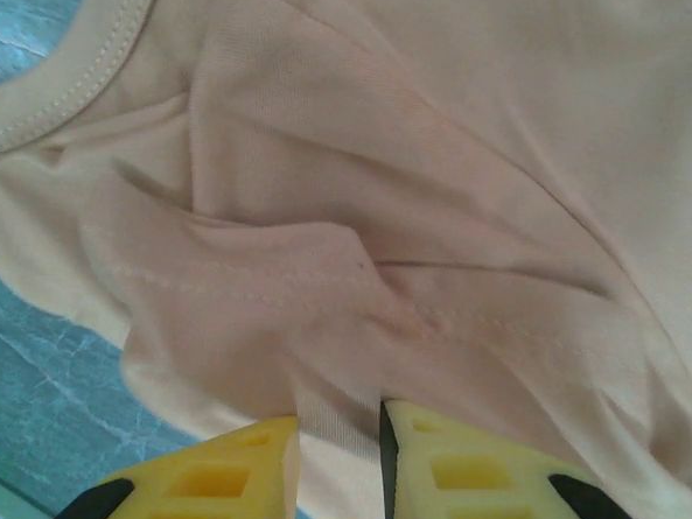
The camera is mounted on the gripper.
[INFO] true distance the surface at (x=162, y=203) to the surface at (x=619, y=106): 0.10 m.
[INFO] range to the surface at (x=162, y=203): 0.10 m.
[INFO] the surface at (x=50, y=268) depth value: 0.11 m.
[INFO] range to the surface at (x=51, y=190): 0.10 m.
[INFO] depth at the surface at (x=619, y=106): 0.10 m.
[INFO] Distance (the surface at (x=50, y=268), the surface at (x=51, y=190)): 0.02 m.
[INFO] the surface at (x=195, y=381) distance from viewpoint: 0.10 m.
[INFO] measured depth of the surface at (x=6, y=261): 0.11 m.
